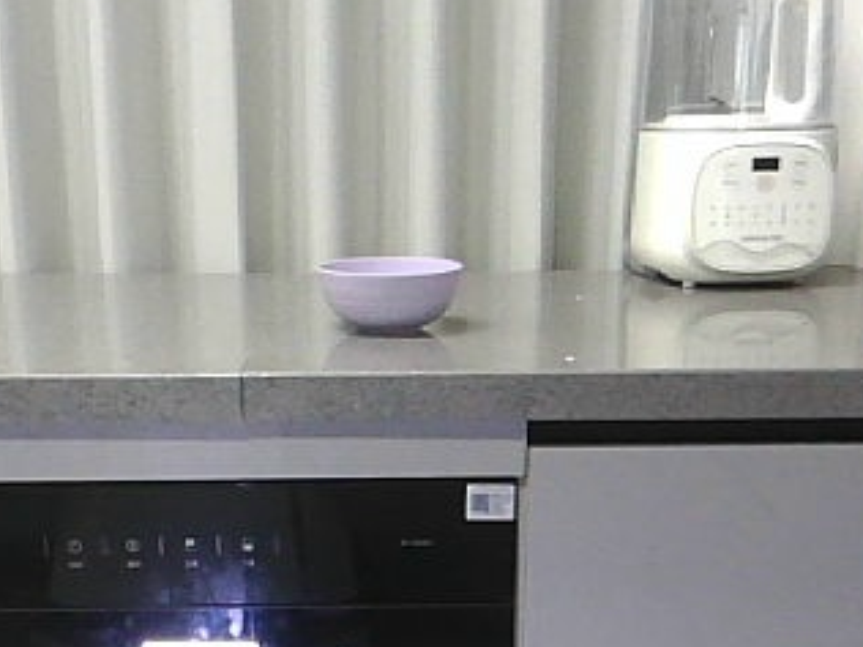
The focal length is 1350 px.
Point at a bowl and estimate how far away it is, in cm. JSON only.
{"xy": [383, 293], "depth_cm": 120.6}
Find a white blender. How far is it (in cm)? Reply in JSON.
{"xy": [736, 140], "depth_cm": 139.8}
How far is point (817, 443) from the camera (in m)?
1.07
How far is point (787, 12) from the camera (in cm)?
141.3
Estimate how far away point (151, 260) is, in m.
1.67
